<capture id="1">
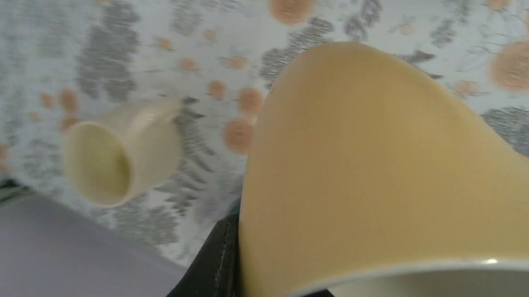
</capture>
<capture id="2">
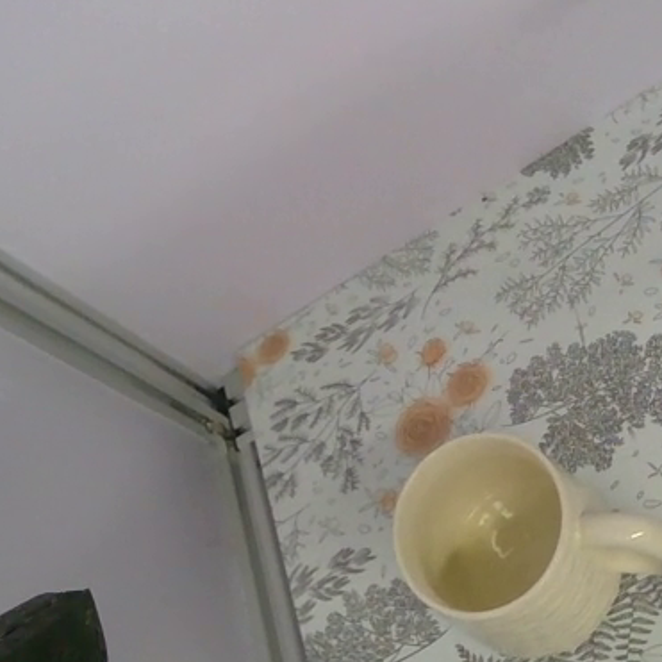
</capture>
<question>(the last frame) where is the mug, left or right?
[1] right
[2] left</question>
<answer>[1] right</answer>
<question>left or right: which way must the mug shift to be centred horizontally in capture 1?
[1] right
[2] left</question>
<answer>[1] right</answer>
